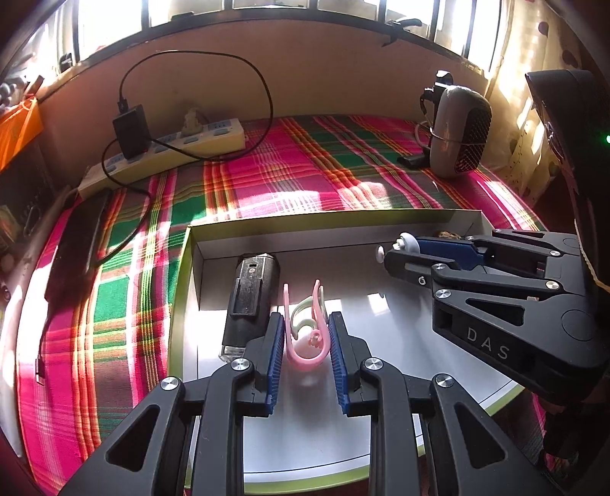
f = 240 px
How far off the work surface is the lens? 13.4cm
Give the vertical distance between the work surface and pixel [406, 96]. 5.9cm
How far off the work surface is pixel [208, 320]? 0.0cm
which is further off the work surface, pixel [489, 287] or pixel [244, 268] pixel [489, 287]
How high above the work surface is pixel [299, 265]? 0.0cm
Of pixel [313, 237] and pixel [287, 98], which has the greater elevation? pixel [287, 98]
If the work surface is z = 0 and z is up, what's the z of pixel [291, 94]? 4.5cm
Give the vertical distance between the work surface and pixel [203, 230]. 3.2cm
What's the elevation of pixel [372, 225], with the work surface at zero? 2.2cm
